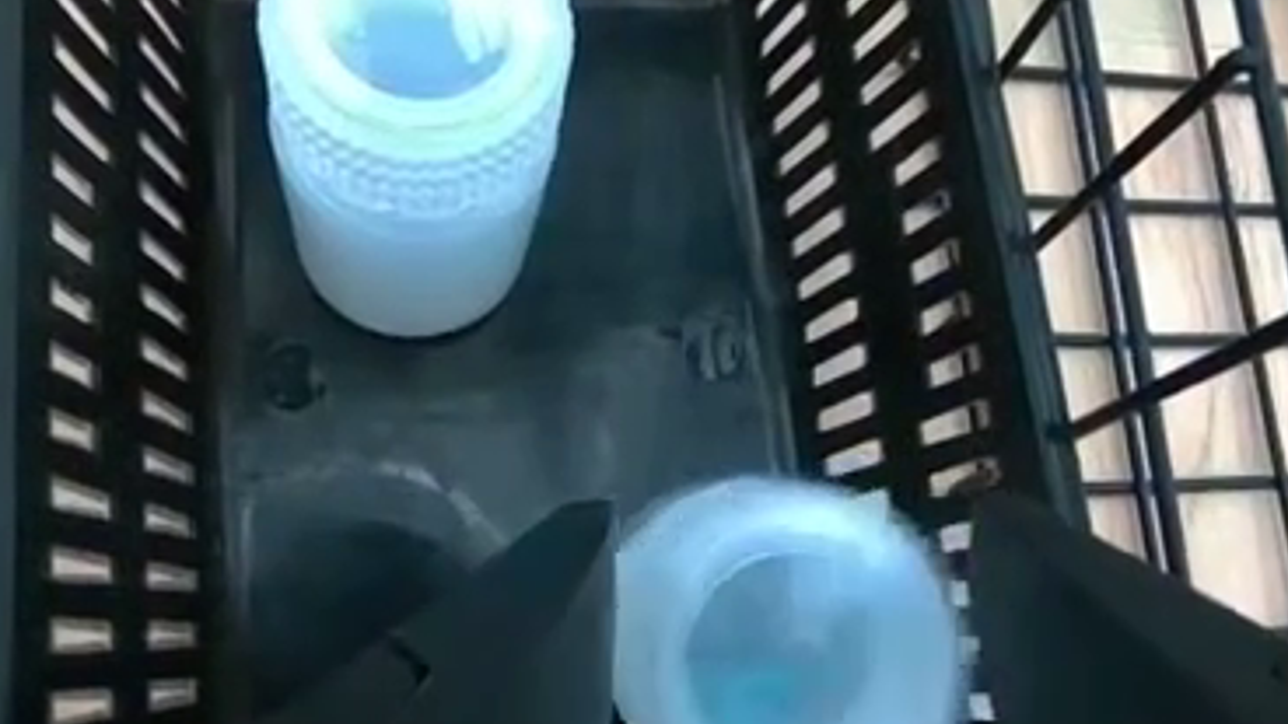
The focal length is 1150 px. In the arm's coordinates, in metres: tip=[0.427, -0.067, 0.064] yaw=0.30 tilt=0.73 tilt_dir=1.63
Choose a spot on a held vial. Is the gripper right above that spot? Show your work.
Held vial: at (778, 687)
Where the gripper would land: (791, 550)
Gap right in the picture ≈ -0.002 m
Gap up in the picture ≈ -0.012 m
Picture right, in the arm's axes = (cos(yaw), sin(yaw)) = (cos(0.30), sin(0.30)) = (0.955, 0.296)
Picture up, in the arm's axes = (-sin(yaw), cos(yaw)) = (-0.296, 0.955)
Move = gap right × picture right + gap up × picture up = -0.002 × (0.955, 0.296) + (-0.012) × (-0.296, 0.955) = (0.002, -0.012) m
Target = tip + move = (0.427, -0.067) + (0.002, -0.012) = (0.429, -0.079) m
Distance to move = √(0.002² + (-0.012)²) = 0.012 m
Lined up (within 0.02 m)? 0.012 < 0.02, so yes
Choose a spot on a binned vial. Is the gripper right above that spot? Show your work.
Binned vial: at (414, 110)
Where the gripper would land: (791, 550)
Gap right in the picture ≈ -0.038 m
Gap up in the picture ≈ 0.042 m
Picture right, in the arm's axes = (cos(yaw), sin(yaw)) = (cos(0.30), sin(0.30)) = (0.955, 0.296)
Picture up, in the arm's axes = (-sin(yaw), cos(yaw)) = (-0.296, 0.955)
Move = gap right × picture right + gap up × picture up = -0.038 × (0.955, 0.296) + 0.042 × (-0.296, 0.955) = (-0.049, 0.029) m
Target = tip + move = (0.427, -0.067) + (-0.049, 0.029) = (0.378, -0.038) m
Distance to move = √((-0.049)² + 0.029²) = 0.057 m
Lined up (within 0.02 m)? 0.057 ≥ 0.02, so no
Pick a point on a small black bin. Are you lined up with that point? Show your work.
Small black bin: at (117, 239)
Where the gripper would land: (791, 550)
Gap right in the picture ≈ -0.072 m
Gap up in the picture ≈ 0.038 m
Picture right, in the arm's axes = (cos(yaw), sin(yaw)) = (cos(0.30), sin(0.30)) = (0.955, 0.296)
Picture up, in the arm's axes = (-sin(yaw), cos(yaw)) = (-0.296, 0.955)
Move = gap right × picture right + gap up × picture up = -0.072 × (0.955, 0.296) + 0.038 × (-0.296, 0.955) = (-0.080, 0.015) m
Target = tip + move = (0.427, -0.067) + (-0.080, 0.015) = (0.347, -0.052) m
Distance to move = √((-0.080)² + 0.015²) = 0.081 m
Lined up (within 0.02 m)? 0.081 ≥ 0.02, so no
